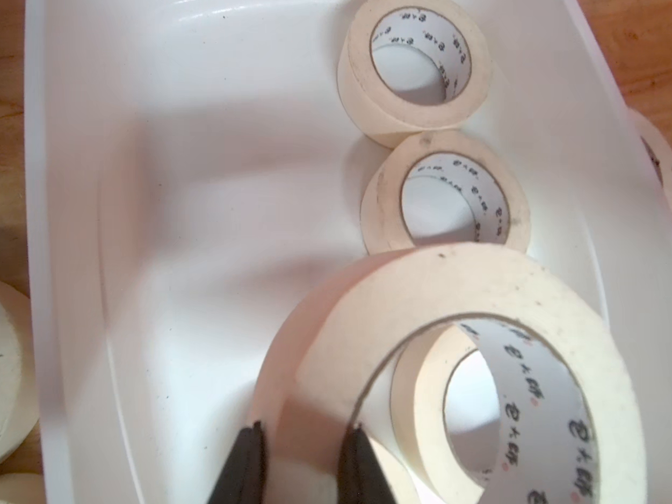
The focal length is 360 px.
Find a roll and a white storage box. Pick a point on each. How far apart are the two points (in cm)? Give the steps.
Roll: pixel (412, 18), depth ≈ 29.1 cm
White storage box: pixel (201, 159), depth ≈ 26.7 cm
Gap across the image ≈ 19.8 cm
Depth gap = 29.1 − 26.7 = 2.4 cm
Distance = √(gap across the image² + depth gap²) = √(19.8² + 2.4²) = 19.9 cm
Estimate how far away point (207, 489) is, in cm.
22.0
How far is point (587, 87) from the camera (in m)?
0.241
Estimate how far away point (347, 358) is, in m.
0.089
